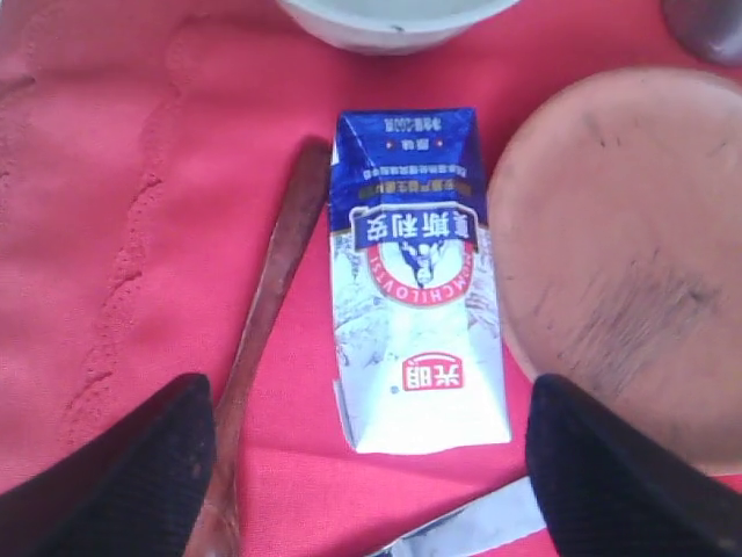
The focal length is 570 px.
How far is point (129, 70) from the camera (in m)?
0.220
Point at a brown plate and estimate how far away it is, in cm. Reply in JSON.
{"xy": [617, 185], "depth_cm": 22.1}
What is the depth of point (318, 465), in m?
0.193
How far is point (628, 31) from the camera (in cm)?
24.8
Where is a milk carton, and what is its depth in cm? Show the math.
Pixel: (419, 388)
Edge pixels: (394, 112), (427, 453)
Size in pixels = sqrt((427 - 394)**2 + (453 - 112)**2) = 343 px
Real size ~ 10.1 cm
Distance from the camera = focal length * real size / size in pixels = 570 * 10.1 / 343 = 16.8 cm
